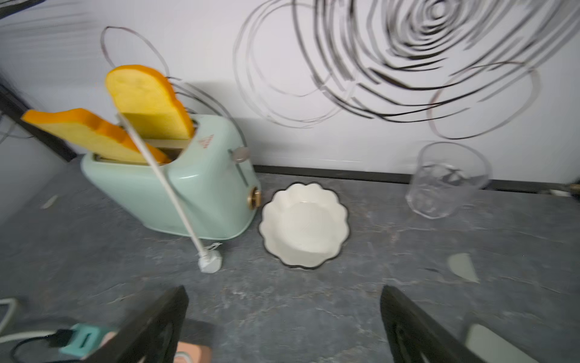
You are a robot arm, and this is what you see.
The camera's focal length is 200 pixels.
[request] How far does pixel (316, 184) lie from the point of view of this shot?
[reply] 34.9 centimeters, roughly.
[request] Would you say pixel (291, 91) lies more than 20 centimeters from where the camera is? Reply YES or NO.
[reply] YES
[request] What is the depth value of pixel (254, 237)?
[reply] It's 35.9 centimeters away.
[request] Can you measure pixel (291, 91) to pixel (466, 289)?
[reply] approx 37.1 centimeters
